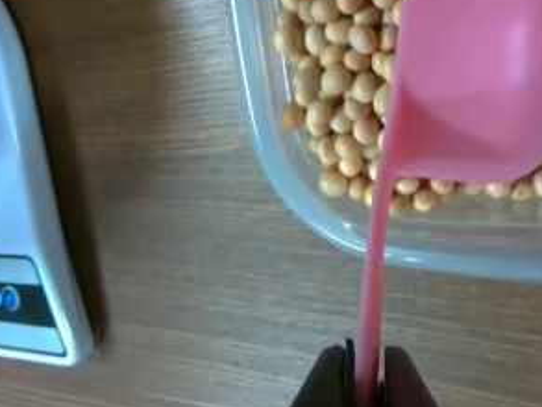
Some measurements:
Which is closer to the camera if you compare the surface at (411, 219) and the surface at (191, 60)?
[a] the surface at (191, 60)
[b] the surface at (411, 219)

b

Which is closer to the camera if you compare the surface at (489, 215) and the surface at (26, 12)?
[a] the surface at (489, 215)
[b] the surface at (26, 12)

a

Which is closer to the camera if you compare the surface at (82, 259) and the surface at (160, 82)?
[a] the surface at (82, 259)
[b] the surface at (160, 82)

b

I'd like the distance from the camera to the surface at (123, 54).
[a] 26.8 centimeters
[b] 5.8 centimeters
[c] 57.4 centimeters
[d] 12.5 centimeters

a

